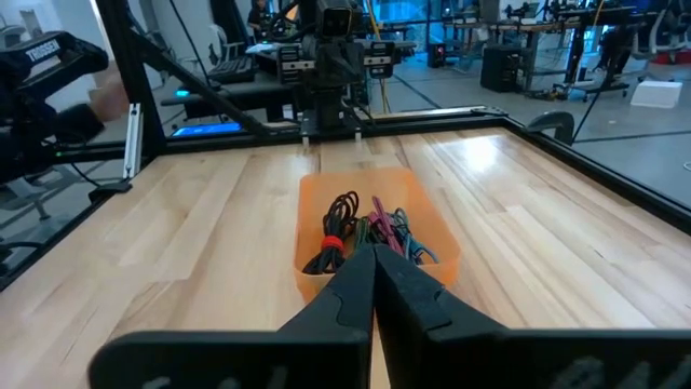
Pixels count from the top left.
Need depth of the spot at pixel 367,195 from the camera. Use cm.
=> Maybe 41.5 centimeters.
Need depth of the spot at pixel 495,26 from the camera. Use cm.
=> Maybe 499.7 centimeters.
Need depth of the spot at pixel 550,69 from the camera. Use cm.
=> Maybe 468.5 centimeters.
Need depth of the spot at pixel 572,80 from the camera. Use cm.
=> Maybe 437.2 centimeters.
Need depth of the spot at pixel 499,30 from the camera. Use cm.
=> Maybe 505.8 centimeters.
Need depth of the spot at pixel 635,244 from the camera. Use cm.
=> Maybe 36.0 centimeters.
